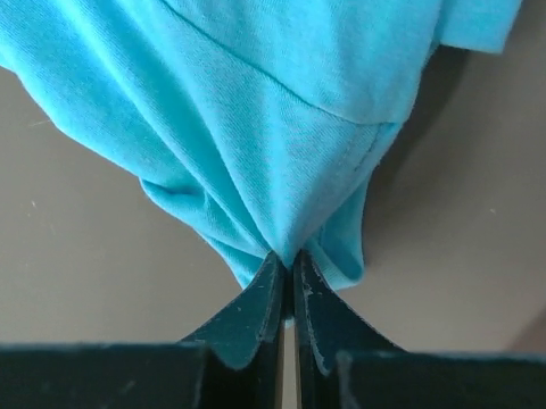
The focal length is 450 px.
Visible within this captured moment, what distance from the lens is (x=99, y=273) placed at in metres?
0.219

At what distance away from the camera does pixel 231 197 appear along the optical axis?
14.0cm

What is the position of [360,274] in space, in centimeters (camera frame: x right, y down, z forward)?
(3.2, 2.5, 16.0)

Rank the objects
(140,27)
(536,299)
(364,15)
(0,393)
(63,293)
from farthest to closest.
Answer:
(63,293) → (536,299) → (140,27) → (364,15) → (0,393)

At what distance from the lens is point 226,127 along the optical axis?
126mm

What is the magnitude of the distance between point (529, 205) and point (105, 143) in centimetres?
13.4

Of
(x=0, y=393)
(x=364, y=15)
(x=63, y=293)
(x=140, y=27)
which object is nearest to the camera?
(x=0, y=393)

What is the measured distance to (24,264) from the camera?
23.5 centimetres

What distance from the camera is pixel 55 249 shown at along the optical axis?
0.220 m

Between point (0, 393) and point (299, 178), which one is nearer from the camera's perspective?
point (0, 393)

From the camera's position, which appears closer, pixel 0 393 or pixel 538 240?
pixel 0 393

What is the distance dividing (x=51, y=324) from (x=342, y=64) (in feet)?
0.760

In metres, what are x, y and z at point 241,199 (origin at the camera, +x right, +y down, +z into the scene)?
(-0.010, -0.002, 0.140)

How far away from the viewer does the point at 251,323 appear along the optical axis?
8.7cm

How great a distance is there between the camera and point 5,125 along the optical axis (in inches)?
7.26

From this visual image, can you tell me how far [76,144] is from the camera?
178 millimetres

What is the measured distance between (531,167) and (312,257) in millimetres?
70

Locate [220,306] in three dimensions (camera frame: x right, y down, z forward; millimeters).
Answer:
(-24, 46, 205)

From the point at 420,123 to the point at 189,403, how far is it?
0.115 m

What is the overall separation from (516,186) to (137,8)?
12.2 centimetres

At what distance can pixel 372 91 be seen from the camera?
114 mm

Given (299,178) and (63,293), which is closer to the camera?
(299,178)
